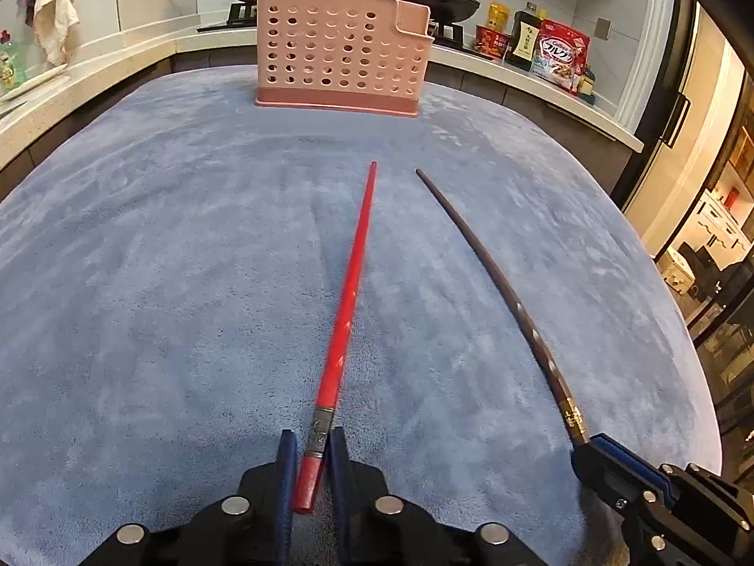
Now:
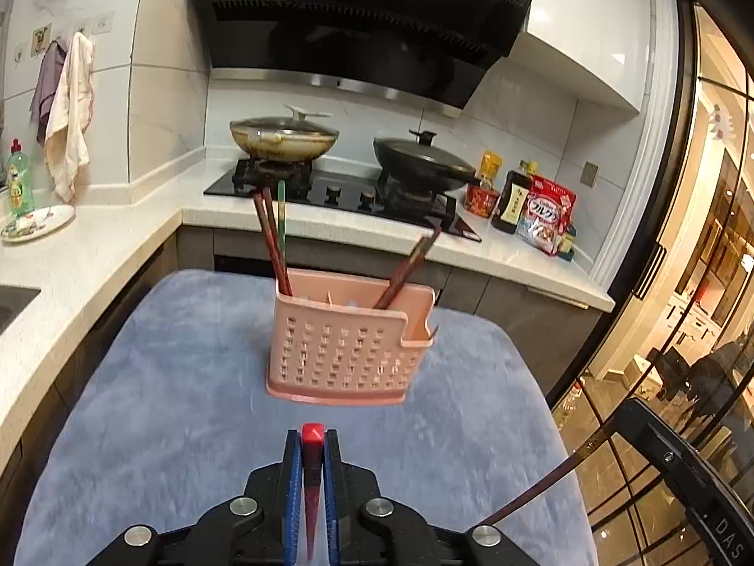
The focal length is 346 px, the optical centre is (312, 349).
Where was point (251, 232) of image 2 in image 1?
[247, 48]
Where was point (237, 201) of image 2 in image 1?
[232, 29]
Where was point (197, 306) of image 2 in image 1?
[188, 80]
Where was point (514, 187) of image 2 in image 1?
[523, 25]
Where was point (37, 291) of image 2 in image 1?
[26, 103]
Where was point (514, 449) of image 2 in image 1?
[559, 179]
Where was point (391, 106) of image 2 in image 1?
out of view
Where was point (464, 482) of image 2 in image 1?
[507, 179]
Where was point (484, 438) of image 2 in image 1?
[521, 160]
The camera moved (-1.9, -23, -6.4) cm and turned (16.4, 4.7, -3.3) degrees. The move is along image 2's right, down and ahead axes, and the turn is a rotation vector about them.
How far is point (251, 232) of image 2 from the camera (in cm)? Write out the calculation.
In image 1: (247, 48)
Lens distortion: too large to triangulate
Depth ≈ 76.4 cm
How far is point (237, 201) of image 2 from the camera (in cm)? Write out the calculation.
In image 1: (232, 29)
Lens distortion: too large to triangulate
Depth ≈ 78.1 cm
